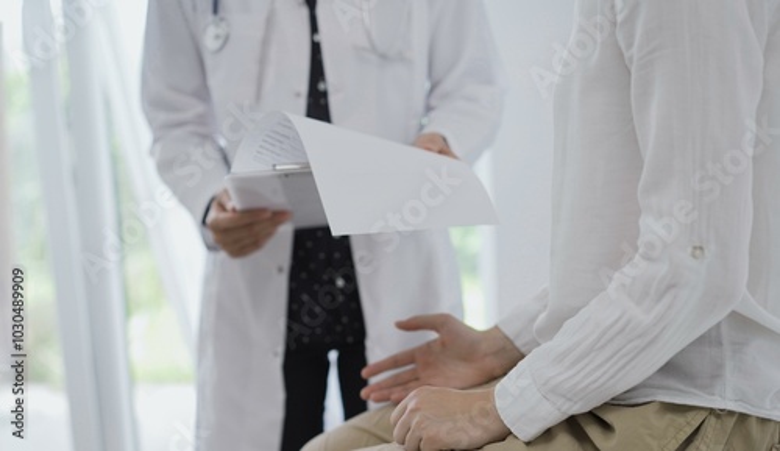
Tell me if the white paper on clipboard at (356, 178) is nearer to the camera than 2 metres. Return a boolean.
true

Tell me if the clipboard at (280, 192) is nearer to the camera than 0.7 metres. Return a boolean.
false

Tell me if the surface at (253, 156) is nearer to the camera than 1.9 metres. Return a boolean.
true

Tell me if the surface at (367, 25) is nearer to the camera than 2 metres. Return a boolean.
true

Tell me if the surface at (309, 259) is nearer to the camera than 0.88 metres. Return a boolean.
false

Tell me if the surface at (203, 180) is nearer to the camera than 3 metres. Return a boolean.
true

